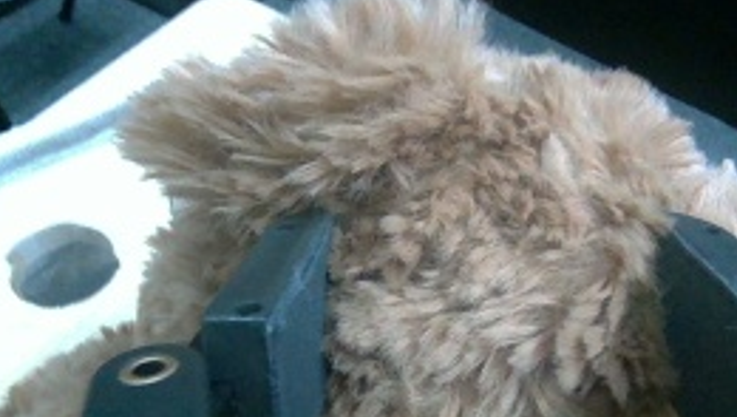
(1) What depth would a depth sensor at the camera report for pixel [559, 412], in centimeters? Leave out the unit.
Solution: 8.6
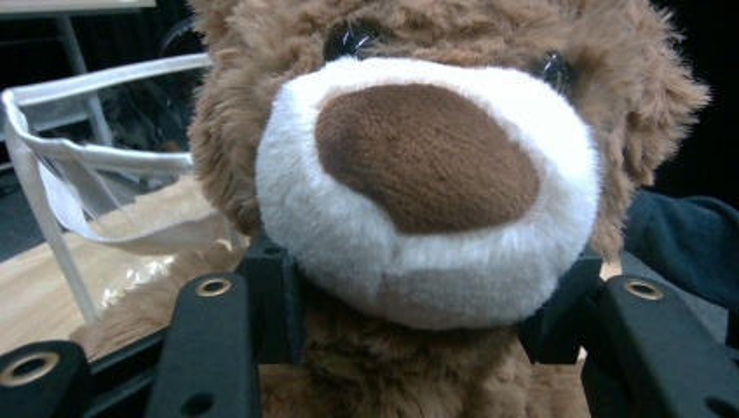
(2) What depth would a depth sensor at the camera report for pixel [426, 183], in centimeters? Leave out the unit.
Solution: 6.5
